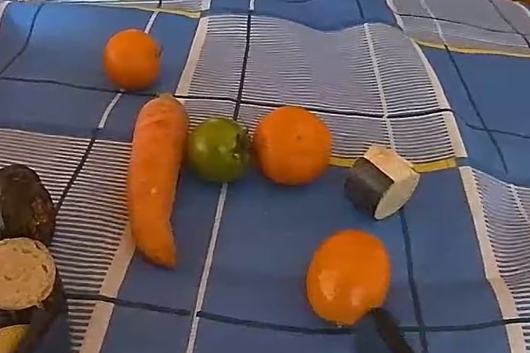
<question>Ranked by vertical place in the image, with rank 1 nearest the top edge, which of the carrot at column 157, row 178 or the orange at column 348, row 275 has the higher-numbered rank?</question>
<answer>the orange</answer>
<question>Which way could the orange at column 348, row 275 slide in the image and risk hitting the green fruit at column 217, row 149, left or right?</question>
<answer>left</answer>
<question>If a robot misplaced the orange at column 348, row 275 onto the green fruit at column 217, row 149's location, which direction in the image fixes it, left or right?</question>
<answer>right</answer>
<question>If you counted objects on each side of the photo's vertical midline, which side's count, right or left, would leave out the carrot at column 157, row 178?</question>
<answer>right</answer>
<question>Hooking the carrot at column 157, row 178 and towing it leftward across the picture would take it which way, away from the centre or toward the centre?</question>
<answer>away from the centre</answer>
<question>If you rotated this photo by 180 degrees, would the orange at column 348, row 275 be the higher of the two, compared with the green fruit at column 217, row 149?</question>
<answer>yes</answer>
